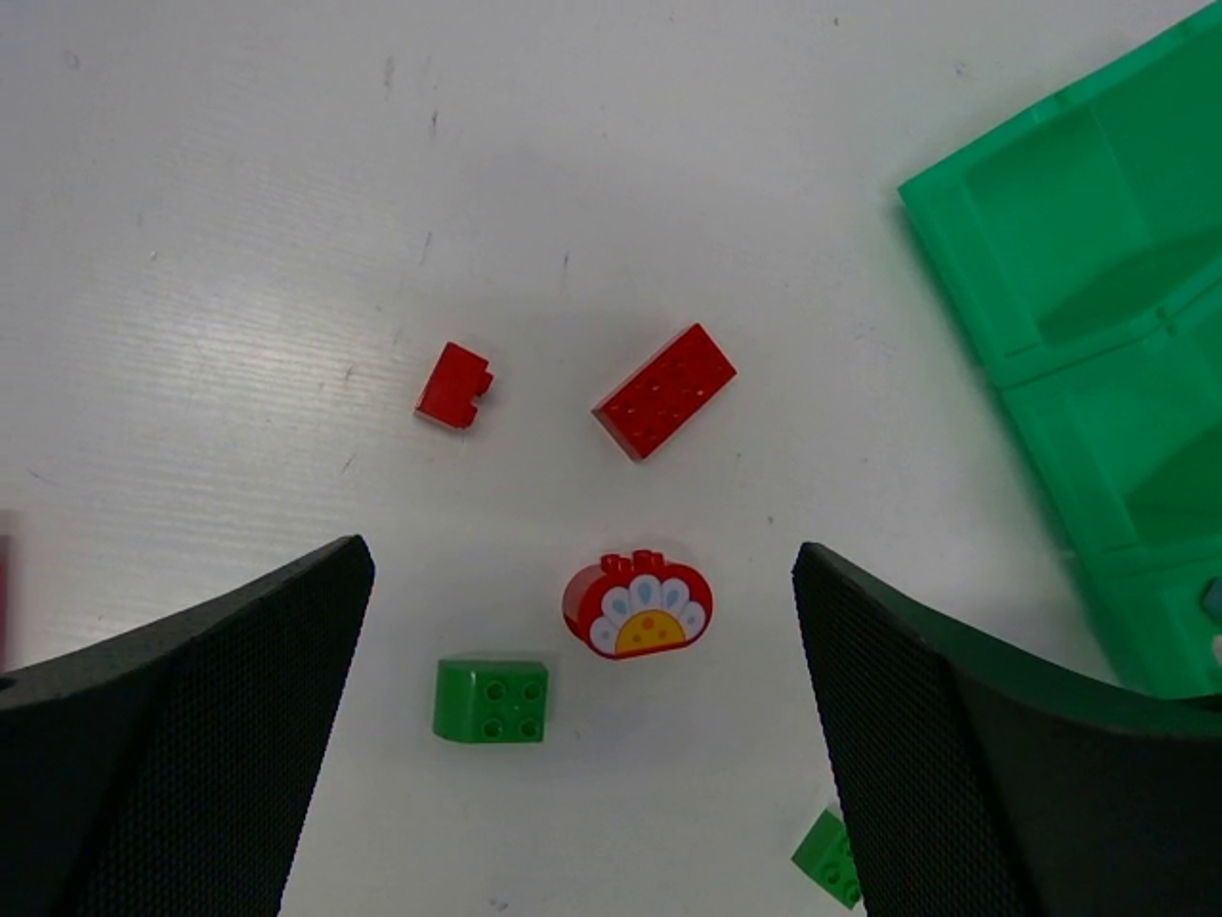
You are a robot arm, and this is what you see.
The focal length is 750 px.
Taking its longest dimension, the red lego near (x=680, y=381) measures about 0.064 m.
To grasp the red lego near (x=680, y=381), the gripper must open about 0.031 m.
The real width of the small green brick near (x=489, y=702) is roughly 0.034 m.
